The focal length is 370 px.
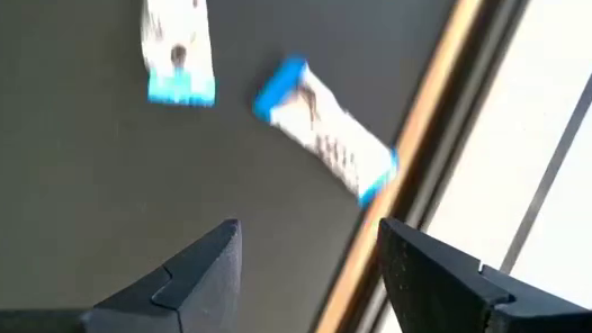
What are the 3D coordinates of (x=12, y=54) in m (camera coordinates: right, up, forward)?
(-0.123, 0.049, 0.152)

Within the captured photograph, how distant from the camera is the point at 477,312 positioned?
6.2cm

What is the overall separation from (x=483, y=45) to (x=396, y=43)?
5.6 centimetres

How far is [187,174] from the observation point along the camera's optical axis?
0.188 m

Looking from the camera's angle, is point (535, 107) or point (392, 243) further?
point (535, 107)

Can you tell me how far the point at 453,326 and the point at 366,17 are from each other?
0.583ft

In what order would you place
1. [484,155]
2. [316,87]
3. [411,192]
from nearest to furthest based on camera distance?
[316,87]
[411,192]
[484,155]

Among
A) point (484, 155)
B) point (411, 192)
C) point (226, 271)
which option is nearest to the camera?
point (226, 271)

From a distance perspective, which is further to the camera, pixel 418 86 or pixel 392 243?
pixel 418 86

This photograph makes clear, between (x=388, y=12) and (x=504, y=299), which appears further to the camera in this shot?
(x=388, y=12)

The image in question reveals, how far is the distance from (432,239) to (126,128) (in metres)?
0.148

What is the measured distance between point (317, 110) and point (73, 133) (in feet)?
0.390

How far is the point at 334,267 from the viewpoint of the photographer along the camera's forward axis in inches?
9.09

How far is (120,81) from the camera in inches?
6.65

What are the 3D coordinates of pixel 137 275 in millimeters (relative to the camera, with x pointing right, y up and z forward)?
(-84, -58, 189)

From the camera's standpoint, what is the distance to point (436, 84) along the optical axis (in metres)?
0.228

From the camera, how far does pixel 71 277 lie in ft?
0.582

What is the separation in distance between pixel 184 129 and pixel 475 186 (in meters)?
0.201

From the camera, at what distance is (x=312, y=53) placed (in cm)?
19.9

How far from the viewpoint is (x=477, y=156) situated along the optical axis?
254mm

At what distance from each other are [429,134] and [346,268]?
0.099 meters

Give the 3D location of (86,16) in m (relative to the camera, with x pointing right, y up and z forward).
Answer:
(-0.094, 0.067, 0.159)

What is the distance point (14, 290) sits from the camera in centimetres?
16.9
